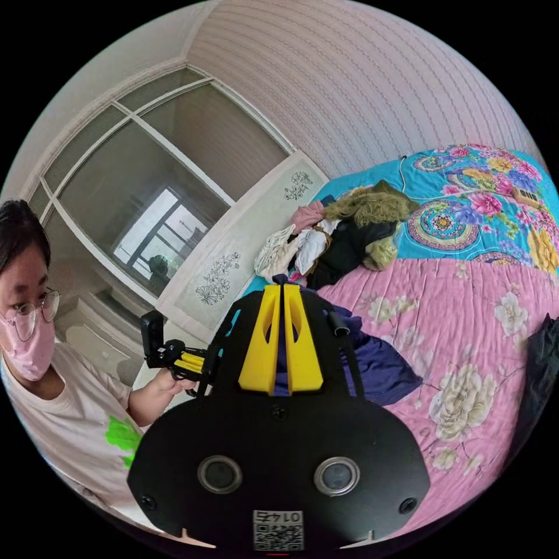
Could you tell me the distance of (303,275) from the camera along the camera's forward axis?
899 millimetres

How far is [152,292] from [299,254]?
1.128 meters

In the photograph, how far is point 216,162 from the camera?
1.219 metres

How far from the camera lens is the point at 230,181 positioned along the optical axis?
129.8 centimetres

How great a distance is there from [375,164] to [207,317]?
1.985m

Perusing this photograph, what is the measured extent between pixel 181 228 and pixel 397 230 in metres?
1.437

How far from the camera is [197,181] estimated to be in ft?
3.700

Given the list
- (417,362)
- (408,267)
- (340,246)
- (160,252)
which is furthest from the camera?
(160,252)

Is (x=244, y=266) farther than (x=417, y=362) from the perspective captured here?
Yes

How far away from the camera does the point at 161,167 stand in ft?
3.196

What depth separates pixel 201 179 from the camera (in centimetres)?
109.4

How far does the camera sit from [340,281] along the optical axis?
2.259 feet

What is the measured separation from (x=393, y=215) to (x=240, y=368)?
77.6 centimetres

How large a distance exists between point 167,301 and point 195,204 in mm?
817

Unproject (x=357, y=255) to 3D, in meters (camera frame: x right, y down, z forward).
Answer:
(0.339, -0.133, 0.647)

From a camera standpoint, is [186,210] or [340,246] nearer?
[340,246]

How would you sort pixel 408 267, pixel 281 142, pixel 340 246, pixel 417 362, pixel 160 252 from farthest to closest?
1. pixel 281 142
2. pixel 160 252
3. pixel 340 246
4. pixel 408 267
5. pixel 417 362

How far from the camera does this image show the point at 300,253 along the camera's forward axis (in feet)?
2.956

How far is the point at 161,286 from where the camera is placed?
1081 millimetres

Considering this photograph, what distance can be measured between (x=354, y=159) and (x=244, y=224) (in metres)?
1.241

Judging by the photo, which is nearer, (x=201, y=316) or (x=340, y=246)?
(x=340, y=246)

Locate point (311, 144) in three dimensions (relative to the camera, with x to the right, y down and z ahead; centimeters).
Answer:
(33.8, -146.6, 128.6)

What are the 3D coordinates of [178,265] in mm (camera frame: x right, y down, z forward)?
(-794, -167, 1141)
